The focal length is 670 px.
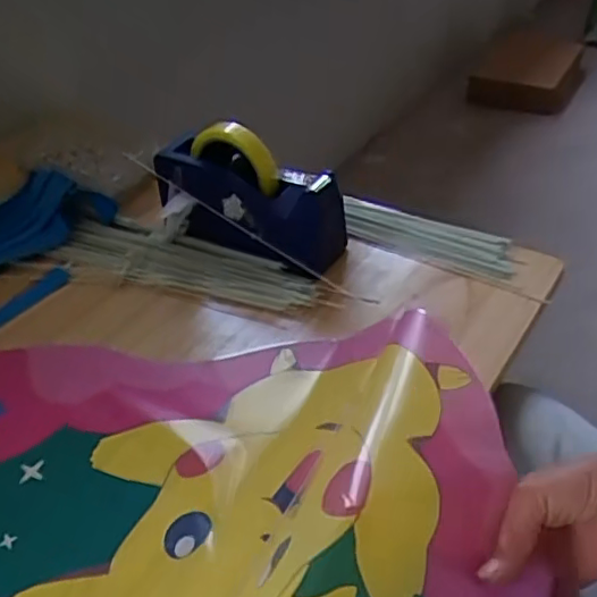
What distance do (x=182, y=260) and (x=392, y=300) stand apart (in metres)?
0.227

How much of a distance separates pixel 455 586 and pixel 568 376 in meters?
0.951

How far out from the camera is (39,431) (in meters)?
0.573

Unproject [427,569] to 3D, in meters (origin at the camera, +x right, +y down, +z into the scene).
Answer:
(0.079, 0.166, 0.413)

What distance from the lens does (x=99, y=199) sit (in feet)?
2.609

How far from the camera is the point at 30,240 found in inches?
29.94

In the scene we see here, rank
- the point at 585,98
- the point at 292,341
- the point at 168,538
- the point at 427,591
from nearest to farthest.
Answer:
the point at 427,591, the point at 168,538, the point at 292,341, the point at 585,98

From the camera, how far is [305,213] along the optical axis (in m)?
0.663

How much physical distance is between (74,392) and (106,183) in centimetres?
29.7

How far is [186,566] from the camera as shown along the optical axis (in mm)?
463

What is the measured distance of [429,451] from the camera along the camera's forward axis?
436 millimetres

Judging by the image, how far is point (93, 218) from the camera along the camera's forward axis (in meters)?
0.793

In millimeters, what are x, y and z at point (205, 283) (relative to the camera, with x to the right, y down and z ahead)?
(-95, -16, 692)

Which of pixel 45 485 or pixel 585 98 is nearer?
pixel 45 485

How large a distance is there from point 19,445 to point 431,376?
0.344 meters

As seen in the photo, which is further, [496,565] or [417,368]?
[417,368]

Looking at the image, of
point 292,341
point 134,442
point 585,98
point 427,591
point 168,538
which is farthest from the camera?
point 585,98

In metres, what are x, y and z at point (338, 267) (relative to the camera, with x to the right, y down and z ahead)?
(0.042, -0.033, 0.703)

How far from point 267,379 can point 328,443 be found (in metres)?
0.105

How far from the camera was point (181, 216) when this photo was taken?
68.9cm

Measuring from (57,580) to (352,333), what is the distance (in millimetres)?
314

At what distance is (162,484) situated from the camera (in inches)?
20.37

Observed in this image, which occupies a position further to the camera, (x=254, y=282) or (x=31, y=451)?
(x=254, y=282)
